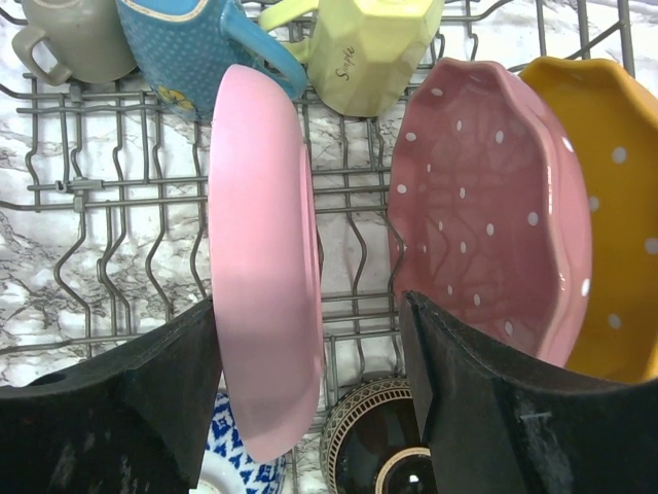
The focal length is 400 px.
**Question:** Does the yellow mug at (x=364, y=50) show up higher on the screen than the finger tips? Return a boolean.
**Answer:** True.

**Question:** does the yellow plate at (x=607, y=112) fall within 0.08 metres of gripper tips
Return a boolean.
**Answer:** False

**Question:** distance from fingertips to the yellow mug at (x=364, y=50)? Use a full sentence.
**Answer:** Measured from the fingertips, the yellow mug at (x=364, y=50) is 0.163 metres away.

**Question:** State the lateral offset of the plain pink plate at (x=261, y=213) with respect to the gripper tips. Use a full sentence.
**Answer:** I need to move sideways to line up with the plain pink plate at (x=261, y=213), and the move is 0.017 metres to the left.

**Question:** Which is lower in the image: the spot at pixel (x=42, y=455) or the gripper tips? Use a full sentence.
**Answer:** The spot at pixel (x=42, y=455) is lower in the image.

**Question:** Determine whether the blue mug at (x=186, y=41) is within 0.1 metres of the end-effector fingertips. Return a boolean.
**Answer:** False

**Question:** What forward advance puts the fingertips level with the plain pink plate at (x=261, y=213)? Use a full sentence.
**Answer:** In the gripper's forward direction, the gap from the tips to the plain pink plate at (x=261, y=213) measures 0.014 metres.

